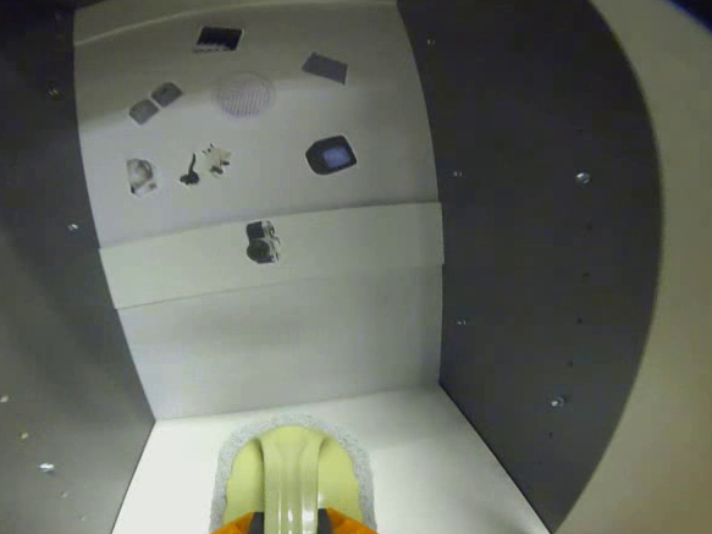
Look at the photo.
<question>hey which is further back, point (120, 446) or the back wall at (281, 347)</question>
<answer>The back wall at (281, 347).</answer>
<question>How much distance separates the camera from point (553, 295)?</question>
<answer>Roughly 24.5 cm.</answer>
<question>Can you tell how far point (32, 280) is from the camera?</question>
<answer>Roughly 22.0 cm.</answer>
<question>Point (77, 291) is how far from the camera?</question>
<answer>Roughly 28.4 cm.</answer>
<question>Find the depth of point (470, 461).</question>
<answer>Roughly 31.2 cm.</answer>
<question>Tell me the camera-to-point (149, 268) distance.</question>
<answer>Roughly 35.5 cm.</answer>
